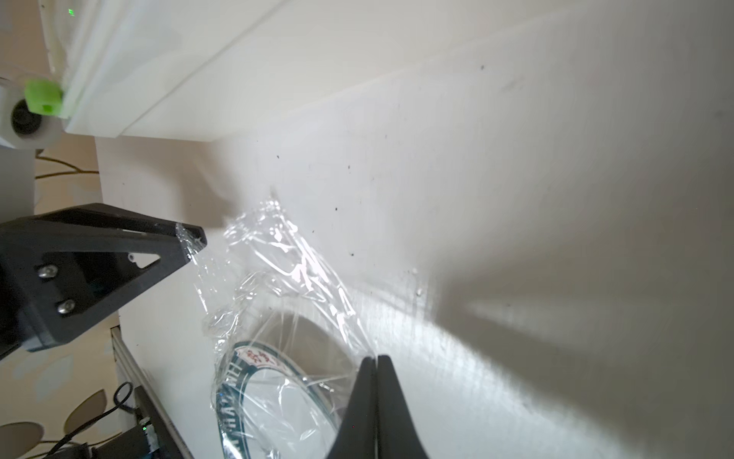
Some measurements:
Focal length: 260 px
fingertip-to-plastic wrap at (281,322) lateral offset: left 6 cm
the plastic wrap at (281,322) forward distance from tips along the tool axis: 6 cm
